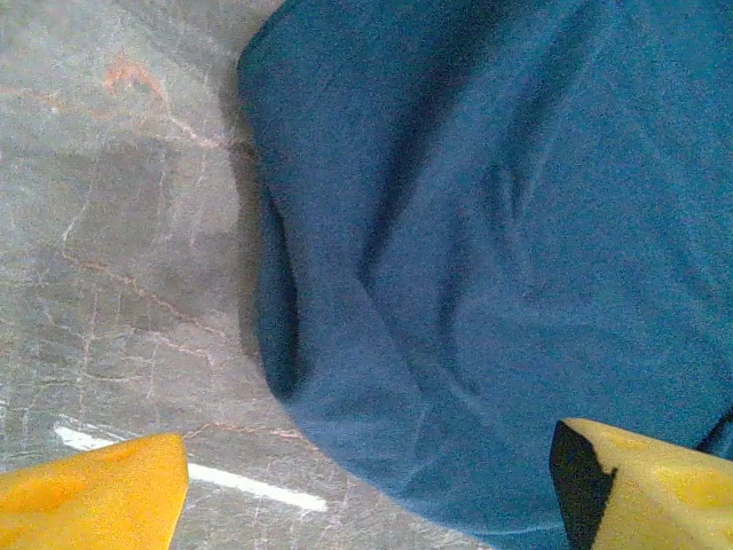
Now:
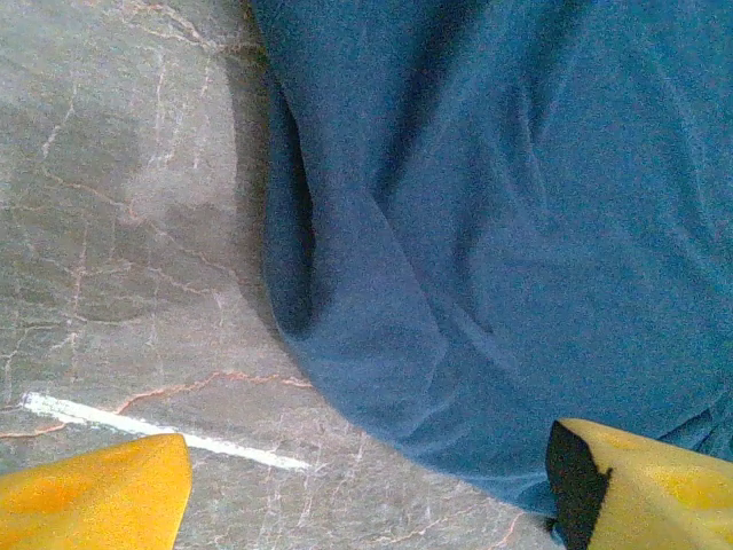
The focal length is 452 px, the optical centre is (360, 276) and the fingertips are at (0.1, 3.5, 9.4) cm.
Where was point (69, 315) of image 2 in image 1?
[78, 374]
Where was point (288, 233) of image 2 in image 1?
[274, 304]
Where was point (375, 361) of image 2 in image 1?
[358, 421]
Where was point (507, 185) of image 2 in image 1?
[490, 254]
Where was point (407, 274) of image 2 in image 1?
[387, 342]
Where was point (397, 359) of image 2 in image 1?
[380, 419]
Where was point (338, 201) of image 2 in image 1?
[319, 284]
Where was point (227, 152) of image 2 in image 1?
[220, 231]
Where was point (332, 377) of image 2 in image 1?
[317, 432]
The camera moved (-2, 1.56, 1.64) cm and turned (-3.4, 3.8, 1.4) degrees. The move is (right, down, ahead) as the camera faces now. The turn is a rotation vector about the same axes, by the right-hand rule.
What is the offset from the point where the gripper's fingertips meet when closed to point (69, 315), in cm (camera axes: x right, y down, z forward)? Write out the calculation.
Same point in image 1: (78, 374)
Lens distortion: small
Corrected for the turn = (78, 374) rotated by (3.4, -3.8, -1.4) degrees = (40, 357)
Shift in y = 357 − 315 = 42 px
Pixels from centre = 357 − 276 = 81 px
Depth = (focal length × move down − pixels from centre × move ahead) ÷ shift = (452 × 1.56 − 81 × 1.64) ÷ 42 = (705.12 − 132.84) ÷ 42 = 572.28 ÷ 42 = 13.6 cm
Right of the camera = (x − centre x) × depth ÷ focal length = (69 − 360) × 13.6 ÷ 452 = -8.8 cm
Down from the camera = (y − centre y) × depth ÷ focal length = (315 − 276) × 13.6 ÷ 452 = 1.2 cm
Offset = (right, down, depth) − fingertips = (-8.8, 1.2, 13.6) − (0.1, 3.5, 9.4) = (-8.9, -2.3, 4.2) cm
Would closing now pinch that exact spot? no
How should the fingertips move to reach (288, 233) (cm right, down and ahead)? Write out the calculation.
Same point in image 1: (274, 304)
Lens distortion: small
Corrected for the turn = (274, 304) rotated by (3.4, -3.8, -1.4) degrees = (243, 280)
Shift in y = 280 − 233 = 47 px
Pixels from centre = 280 − 276 = 4 px
Depth = (focal length × move down − pixels from centre × move ahead) ÷ shift = (452 × 1.56 − 4 × 1.64) ÷ 47 = (705.12 − 6.56) ÷ 47 = 698.56 ÷ 47 = 14.9 cm
Right of the camera = (x − centre x) × depth ÷ focal length = (288 − 360) × 14.9 ÷ 452 = -2.4 cm
Down from the camera = (y − centre y) × depth ÷ focal length = (233 − 276) × 14.9 ÷ 452 = -1.4 cm
Offset = (right, down, depth) − fingertips = (-2.4, -1.4, 14.9) − (0.1, 3.5, 9.4) = (-2.5, -4.9, 5.5) cm
Would closing now pinch that exact spot? no
